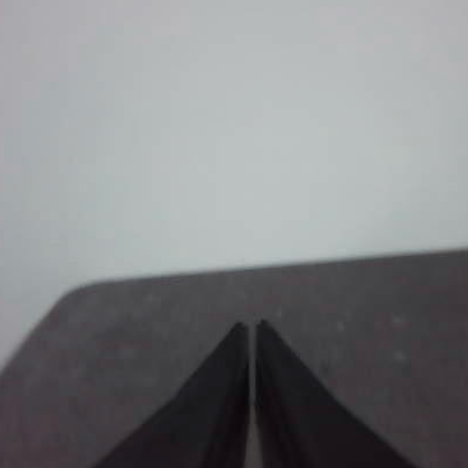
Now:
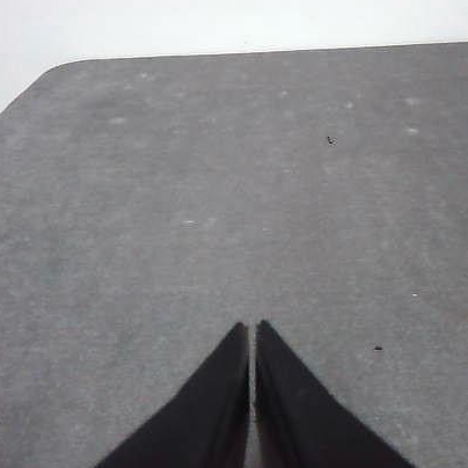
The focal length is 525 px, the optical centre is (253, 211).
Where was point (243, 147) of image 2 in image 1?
hidden
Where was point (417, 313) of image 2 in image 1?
out of view
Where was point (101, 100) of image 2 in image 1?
[111, 330]
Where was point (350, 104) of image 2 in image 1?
[340, 328]
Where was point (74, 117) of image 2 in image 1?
[86, 353]
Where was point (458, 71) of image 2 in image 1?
[435, 286]
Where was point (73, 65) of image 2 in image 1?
[85, 290]
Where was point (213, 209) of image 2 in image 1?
hidden
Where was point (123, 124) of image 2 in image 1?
[132, 359]
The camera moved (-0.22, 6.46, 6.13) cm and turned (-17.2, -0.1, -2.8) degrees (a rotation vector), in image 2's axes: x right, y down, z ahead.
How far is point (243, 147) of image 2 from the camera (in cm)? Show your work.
Match in image 1: hidden, so can't triangulate
Estimated depth ~ 46.4 cm
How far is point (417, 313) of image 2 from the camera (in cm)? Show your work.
Match in image 1: out of view, so can't triangulate
Estimated depth ~ 28.7 cm
